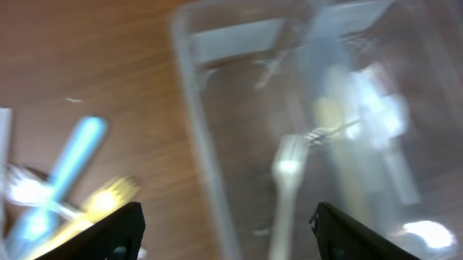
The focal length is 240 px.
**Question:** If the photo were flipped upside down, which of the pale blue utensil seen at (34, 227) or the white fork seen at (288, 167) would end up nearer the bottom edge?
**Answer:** The white fork.

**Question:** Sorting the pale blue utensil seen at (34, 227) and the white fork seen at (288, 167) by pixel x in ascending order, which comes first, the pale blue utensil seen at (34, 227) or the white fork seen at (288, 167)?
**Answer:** The pale blue utensil.

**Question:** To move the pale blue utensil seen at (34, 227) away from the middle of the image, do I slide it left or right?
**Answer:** Left.

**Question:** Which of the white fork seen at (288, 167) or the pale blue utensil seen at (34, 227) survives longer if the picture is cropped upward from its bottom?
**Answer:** The white fork.

